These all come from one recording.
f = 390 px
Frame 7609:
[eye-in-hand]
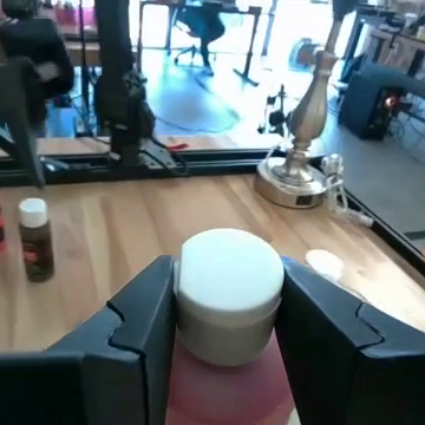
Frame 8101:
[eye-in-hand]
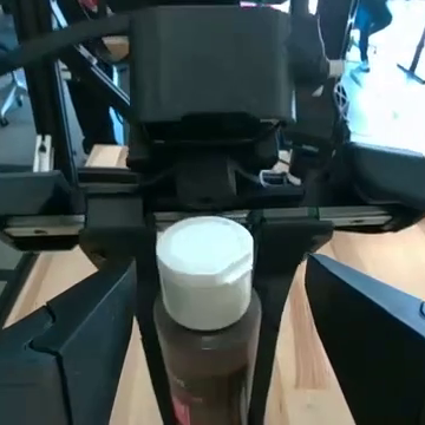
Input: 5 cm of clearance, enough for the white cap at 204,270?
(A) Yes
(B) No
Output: (A)
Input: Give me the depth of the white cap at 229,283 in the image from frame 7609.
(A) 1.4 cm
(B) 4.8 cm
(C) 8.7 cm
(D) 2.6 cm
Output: (C)
